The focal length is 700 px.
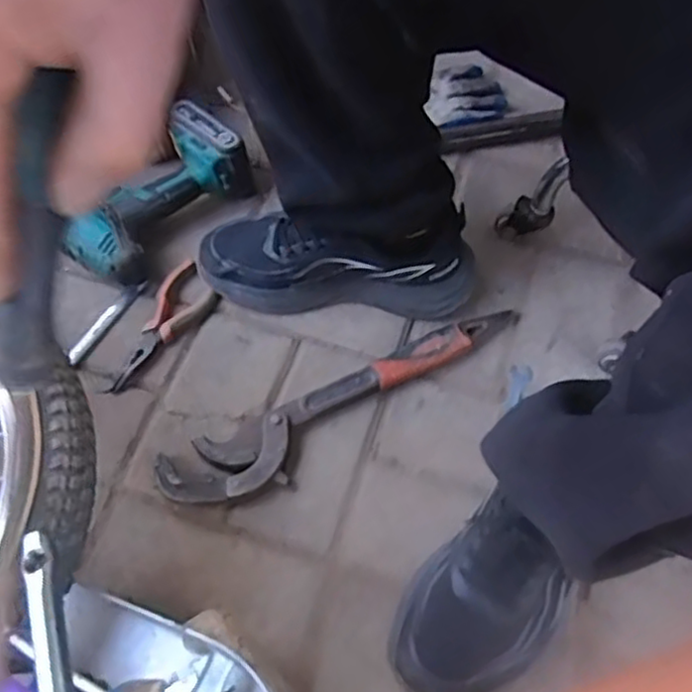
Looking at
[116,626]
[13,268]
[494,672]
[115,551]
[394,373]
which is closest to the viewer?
[13,268]

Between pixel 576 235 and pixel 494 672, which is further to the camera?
pixel 576 235

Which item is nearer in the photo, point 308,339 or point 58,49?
point 58,49

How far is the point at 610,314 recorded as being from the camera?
2.308 ft

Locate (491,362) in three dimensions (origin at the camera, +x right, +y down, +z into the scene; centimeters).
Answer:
(14.1, 1.6, 68.0)

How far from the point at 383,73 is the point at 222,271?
25.2cm

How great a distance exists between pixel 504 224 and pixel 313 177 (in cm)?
27.3

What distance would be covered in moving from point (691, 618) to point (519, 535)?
18.0 centimetres

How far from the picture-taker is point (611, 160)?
545mm

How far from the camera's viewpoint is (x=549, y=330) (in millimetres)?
694

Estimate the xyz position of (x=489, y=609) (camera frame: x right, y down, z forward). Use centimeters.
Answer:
(10.2, 18.7, 49.8)

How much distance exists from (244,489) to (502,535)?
218 mm

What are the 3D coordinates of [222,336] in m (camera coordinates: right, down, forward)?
(-0.121, -0.009, 0.689)

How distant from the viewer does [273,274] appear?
25.75 inches

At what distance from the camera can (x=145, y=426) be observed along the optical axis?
2.099 ft

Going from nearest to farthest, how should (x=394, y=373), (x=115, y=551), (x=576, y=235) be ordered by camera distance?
(x=115, y=551)
(x=394, y=373)
(x=576, y=235)

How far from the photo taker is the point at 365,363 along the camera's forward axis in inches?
26.44

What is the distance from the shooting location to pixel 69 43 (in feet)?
0.611

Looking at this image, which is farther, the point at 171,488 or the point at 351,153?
the point at 171,488

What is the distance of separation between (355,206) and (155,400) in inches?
10.32

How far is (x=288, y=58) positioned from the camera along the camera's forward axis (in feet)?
1.515

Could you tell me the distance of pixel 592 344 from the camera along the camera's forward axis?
2.228ft

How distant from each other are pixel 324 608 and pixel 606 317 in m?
0.392
